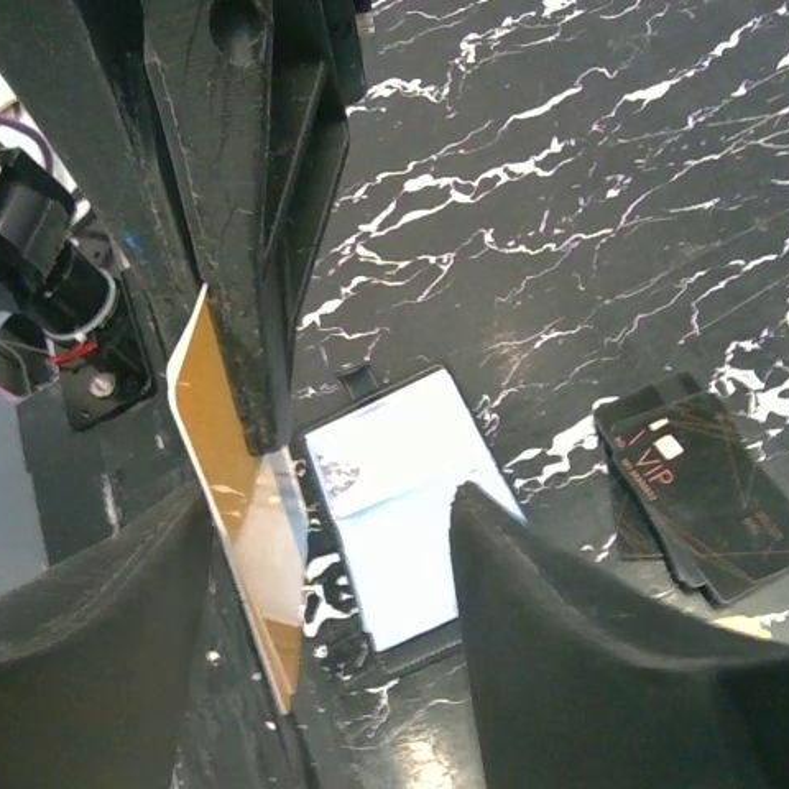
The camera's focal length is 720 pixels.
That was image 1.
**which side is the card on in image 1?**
right

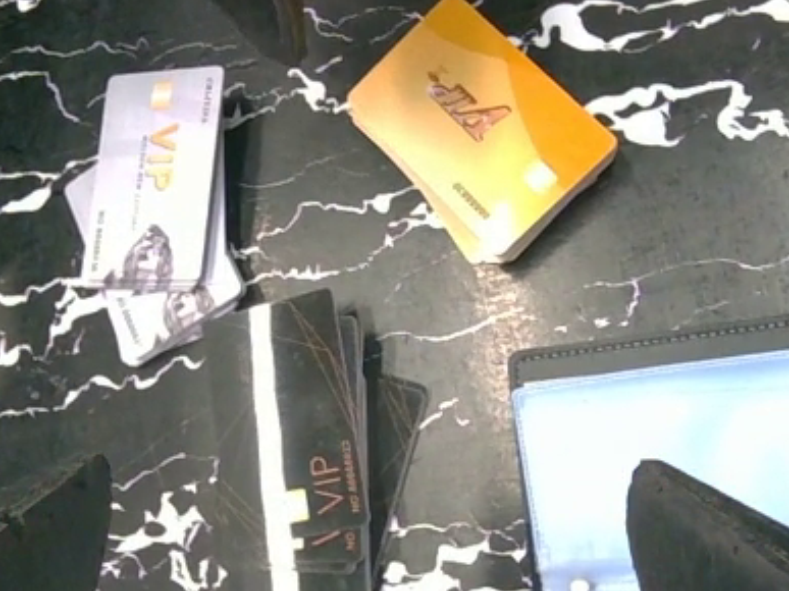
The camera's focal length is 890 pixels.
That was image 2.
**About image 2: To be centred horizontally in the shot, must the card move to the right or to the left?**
right

